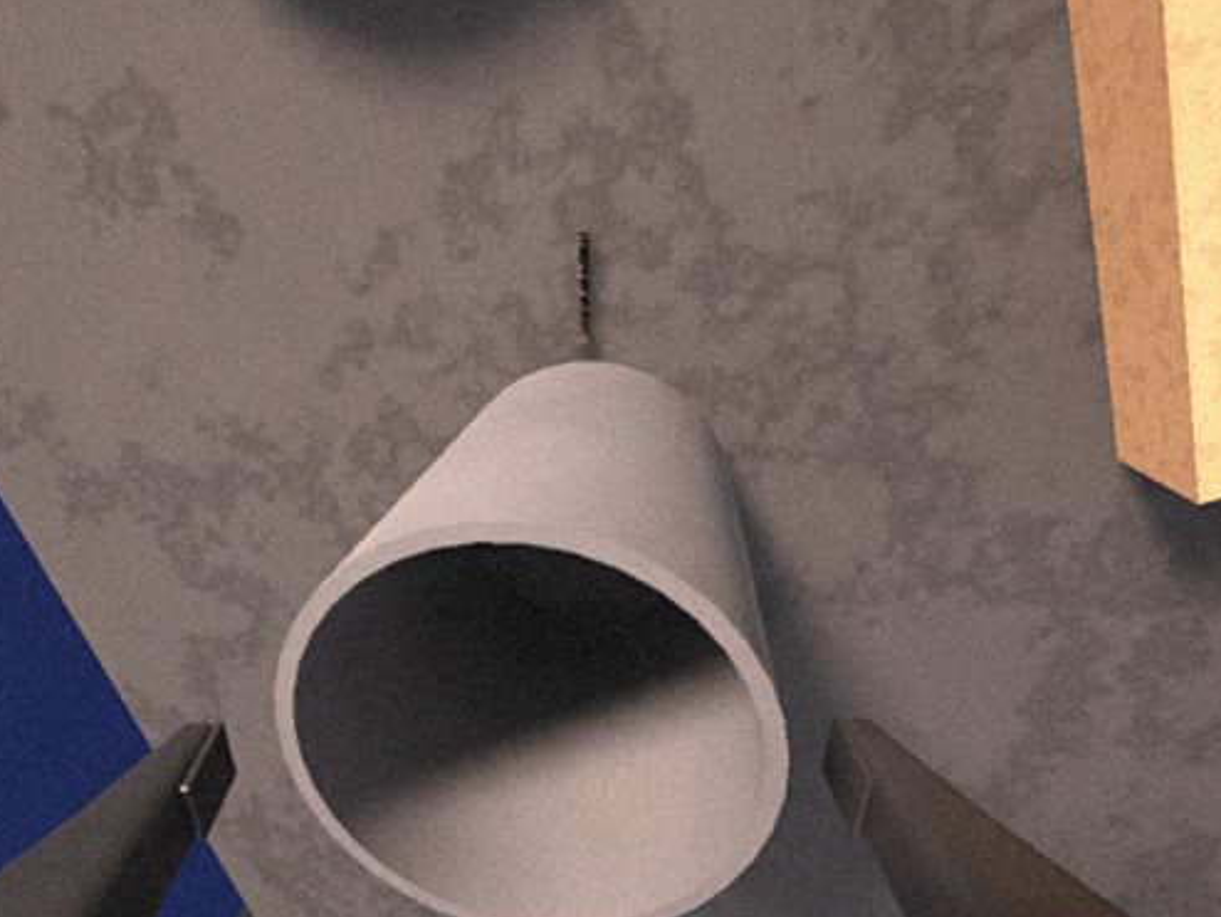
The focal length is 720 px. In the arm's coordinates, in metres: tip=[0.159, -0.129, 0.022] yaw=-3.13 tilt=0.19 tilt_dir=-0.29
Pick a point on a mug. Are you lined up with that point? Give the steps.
Mug: pixel (547, 671)
Where the gripper would land: (582, 542)
Offset right in the picture ~ -0.005 m
Offset up in the picture ~ -0.024 m
Picture right, in the arm's axes = (cos(yaw), sin(yaw)) = (cos(-3.13), sin(-3.13)) = (-1.000, -0.012)
Picture up, in the arm's axes = (-sin(yaw), cos(yaw)) = (0.012, -1.000)
Move = offset right * picture right + offset up * picture up = -0.005 * (-1.000, -0.012) + (-0.024) * (0.012, -1.000) = (0.005, 0.024) m
New position = tip + move = (0.159, -0.129) + (0.005, 0.024) = (0.164, -0.105) m
Length of the move = sqrt(0.005**2 + 0.024**2) = 0.025 m
Lined up (within 0.02 m)? 0.025 >= 0.02, so no
